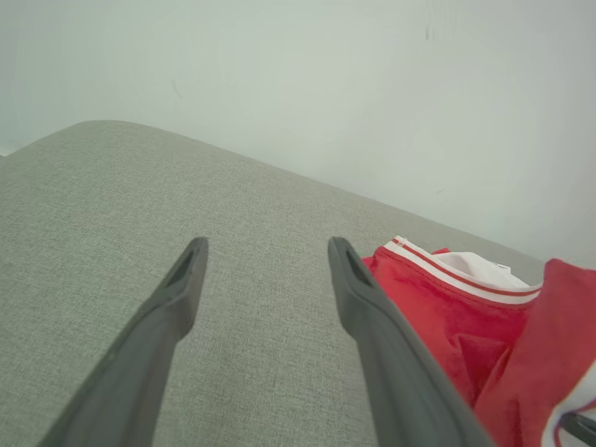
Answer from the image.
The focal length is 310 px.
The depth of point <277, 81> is 52.7 cm.
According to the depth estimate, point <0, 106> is 54.2 cm from the camera.
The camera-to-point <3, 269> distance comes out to 18.1 cm.
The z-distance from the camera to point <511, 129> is 57.3 cm.
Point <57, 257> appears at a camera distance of 20.0 cm.
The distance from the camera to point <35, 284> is 18.1 cm.
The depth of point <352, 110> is 55.5 cm.
